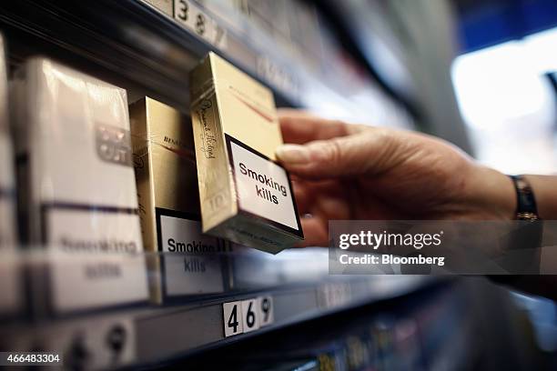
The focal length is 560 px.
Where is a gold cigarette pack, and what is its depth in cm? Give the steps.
Position in the image: (173, 205)
Endpoints: (147, 97), (191, 294)
Size in pixels = √((191 - 147)² + (294 - 97)²) = 202 px
True size ≈ 8.6 cm
Distance from the camera = focal length × true size / size in pixels = 560 × 8.6 / 202 = 23.8 cm
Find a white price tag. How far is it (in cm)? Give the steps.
Position in the image: (248, 315)
Endpoints: (224, 323), (272, 306)
Size in pixels = √((272 - 224)² + (323 - 306)²) = 51 px
True size ≈ 2.4 cm
Distance from the camera = focal length × true size / size in pixels = 560 × 2.4 / 51 = 26.4 cm
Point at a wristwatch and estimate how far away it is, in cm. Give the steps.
Position in the image: (524, 199)
Endpoints: (518, 175), (530, 219)
Size in pixels = √((530 - 518)² + (219 - 175)²) = 46 px
True size ≈ 2.7 cm
Distance from the camera = focal length × true size / size in pixels = 560 × 2.7 / 46 = 32.9 cm
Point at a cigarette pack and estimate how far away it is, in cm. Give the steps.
Position in the image: (79, 187)
Endpoints: (54, 62), (101, 305)
Size in pixels = √((101 - 54)² + (305 - 62)²) = 248 px
True size ≈ 8.5 cm
Distance from the camera = focal length × true size / size in pixels = 560 × 8.5 / 248 = 19.2 cm
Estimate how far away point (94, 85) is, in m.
0.21
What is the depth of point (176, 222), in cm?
23.7
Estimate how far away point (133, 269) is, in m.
0.19
